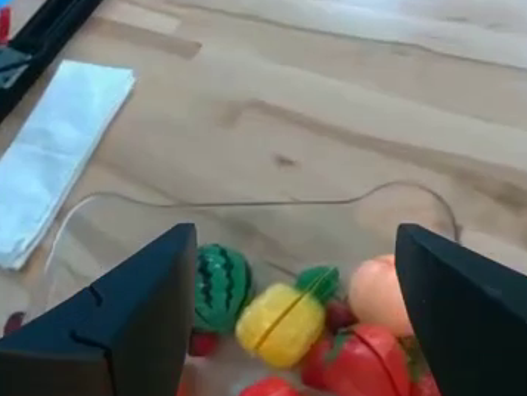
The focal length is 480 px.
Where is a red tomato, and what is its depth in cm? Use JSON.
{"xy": [365, 370], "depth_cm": 26.4}
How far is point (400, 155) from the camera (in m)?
0.384
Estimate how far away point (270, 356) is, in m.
0.306
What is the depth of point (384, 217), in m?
0.362
